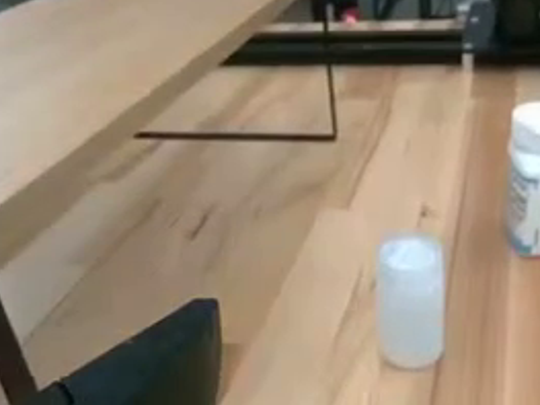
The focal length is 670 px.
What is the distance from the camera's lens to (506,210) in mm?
445

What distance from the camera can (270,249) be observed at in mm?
443

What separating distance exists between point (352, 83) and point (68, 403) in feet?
2.191

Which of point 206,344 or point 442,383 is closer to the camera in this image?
point 206,344

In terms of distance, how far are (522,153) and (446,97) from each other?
0.918 feet

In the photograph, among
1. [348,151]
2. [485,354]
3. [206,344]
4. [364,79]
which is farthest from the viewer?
[364,79]

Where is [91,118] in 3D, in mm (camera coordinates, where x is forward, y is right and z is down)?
(261, -68, -32)

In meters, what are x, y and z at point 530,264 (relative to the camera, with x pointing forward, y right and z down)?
(0.387, 0.157, 0.037)

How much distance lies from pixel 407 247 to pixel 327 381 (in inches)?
3.08

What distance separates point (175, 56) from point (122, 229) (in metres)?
0.201

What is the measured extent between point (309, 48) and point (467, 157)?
0.334 meters

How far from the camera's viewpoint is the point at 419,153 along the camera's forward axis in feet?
1.778

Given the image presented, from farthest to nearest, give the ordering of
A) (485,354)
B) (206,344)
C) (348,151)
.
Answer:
(348,151)
(485,354)
(206,344)

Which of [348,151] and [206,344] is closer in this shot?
[206,344]

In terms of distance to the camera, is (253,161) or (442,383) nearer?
(442,383)

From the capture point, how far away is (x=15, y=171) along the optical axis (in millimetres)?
222

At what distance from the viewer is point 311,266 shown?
0.419m

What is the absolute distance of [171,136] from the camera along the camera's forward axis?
64.1cm

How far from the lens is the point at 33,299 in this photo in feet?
1.404

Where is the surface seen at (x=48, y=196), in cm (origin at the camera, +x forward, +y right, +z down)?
(22.0, -7.1, -0.2)

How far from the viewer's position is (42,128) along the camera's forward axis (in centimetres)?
25.5

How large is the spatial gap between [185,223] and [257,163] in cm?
10.3

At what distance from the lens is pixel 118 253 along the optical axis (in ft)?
1.519
